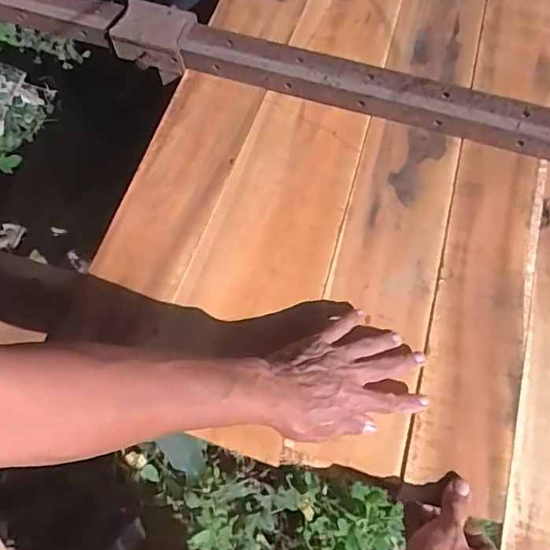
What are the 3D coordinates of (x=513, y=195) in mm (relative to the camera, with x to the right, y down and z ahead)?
(294, -98, 641)

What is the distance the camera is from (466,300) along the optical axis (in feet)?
1.95

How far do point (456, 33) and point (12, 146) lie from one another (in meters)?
1.39

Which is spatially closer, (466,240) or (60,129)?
(466,240)

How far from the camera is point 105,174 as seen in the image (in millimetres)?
1711

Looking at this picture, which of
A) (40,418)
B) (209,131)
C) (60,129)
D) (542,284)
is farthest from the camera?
(60,129)

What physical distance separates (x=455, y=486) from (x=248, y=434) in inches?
8.03

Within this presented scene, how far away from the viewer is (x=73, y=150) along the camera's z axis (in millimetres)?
1647

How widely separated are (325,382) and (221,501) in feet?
2.64

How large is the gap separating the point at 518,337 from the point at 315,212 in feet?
0.87

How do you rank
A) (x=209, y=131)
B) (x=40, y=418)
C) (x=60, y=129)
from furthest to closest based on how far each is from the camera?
1. (x=60, y=129)
2. (x=209, y=131)
3. (x=40, y=418)

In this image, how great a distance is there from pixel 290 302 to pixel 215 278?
0.09m

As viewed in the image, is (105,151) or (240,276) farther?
(105,151)

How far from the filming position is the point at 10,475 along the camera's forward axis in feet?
4.34

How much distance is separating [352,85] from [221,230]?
0.911 ft

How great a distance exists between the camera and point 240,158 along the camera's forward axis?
2.193ft

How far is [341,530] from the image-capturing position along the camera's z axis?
1.00 m

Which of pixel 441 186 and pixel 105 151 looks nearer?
pixel 441 186

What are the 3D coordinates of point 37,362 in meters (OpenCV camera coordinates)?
(-0.153, 0.055, 0.351)

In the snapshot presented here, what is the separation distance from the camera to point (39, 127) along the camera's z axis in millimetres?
1583

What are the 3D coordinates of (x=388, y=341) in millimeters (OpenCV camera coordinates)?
(118, 69, 561)

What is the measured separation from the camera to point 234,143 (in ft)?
2.22

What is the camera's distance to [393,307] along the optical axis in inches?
23.44
